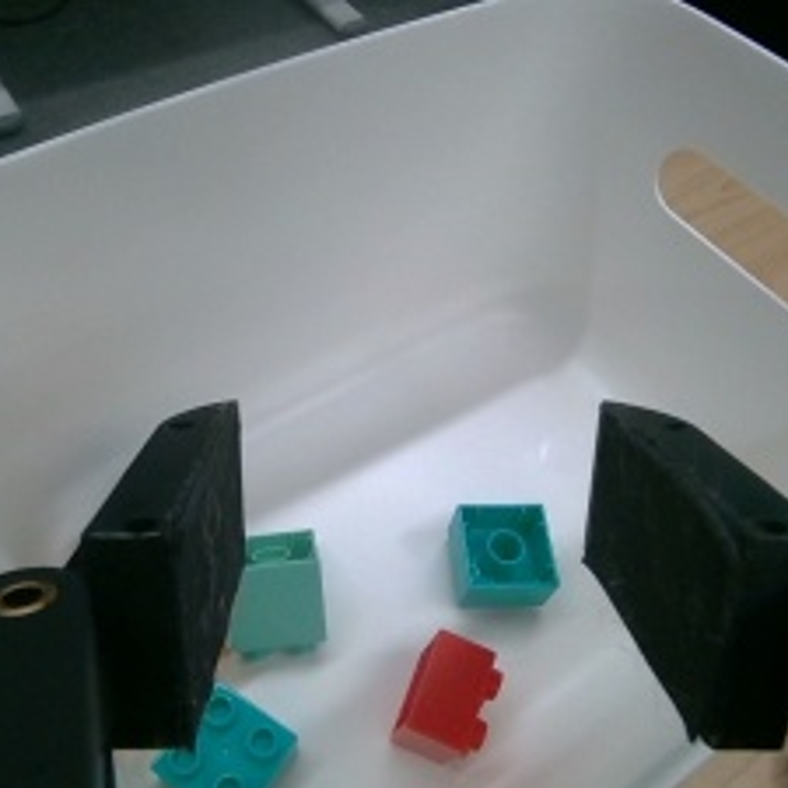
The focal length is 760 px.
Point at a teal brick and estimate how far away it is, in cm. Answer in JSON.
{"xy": [506, 572], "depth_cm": 26.0}
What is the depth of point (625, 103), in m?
0.264
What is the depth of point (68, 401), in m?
0.241
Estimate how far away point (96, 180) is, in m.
0.191
